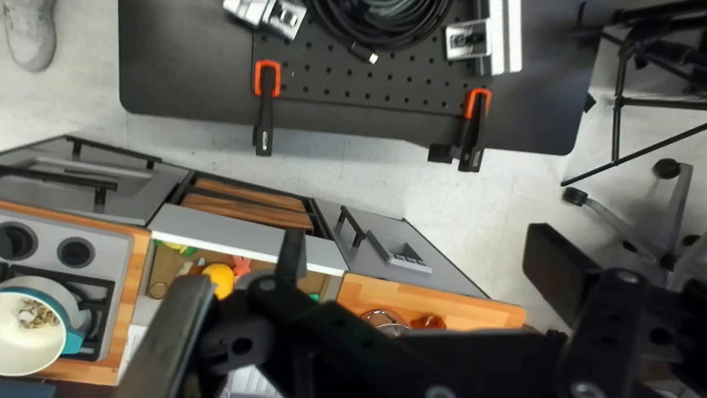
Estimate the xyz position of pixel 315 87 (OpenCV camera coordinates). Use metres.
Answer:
(-0.045, -0.135, 0.492)

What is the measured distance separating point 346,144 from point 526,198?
0.681 metres

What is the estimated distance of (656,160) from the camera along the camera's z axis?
4.948ft

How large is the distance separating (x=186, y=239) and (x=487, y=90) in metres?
0.514

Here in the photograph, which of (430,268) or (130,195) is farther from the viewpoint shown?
(430,268)

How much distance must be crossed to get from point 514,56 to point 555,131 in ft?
0.487

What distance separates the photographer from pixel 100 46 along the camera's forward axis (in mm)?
1100

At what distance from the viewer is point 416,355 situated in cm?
7.7

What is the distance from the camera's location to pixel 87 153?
104.2 cm

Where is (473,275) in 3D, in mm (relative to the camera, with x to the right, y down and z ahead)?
(438, 278, 1473)

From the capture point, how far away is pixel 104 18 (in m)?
1.088

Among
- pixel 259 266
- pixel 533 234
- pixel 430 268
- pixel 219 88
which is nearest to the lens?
pixel 533 234

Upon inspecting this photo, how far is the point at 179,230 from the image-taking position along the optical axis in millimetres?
696

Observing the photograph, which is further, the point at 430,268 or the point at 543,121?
the point at 430,268

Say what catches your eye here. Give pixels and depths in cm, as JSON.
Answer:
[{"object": "doll", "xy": [429, 321], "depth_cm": 76.4}, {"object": "black table", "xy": [188, 71], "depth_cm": 47.0}]

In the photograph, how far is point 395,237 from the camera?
1.098 m

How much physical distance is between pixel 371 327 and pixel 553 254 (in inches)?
3.31

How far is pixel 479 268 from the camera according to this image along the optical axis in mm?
1470
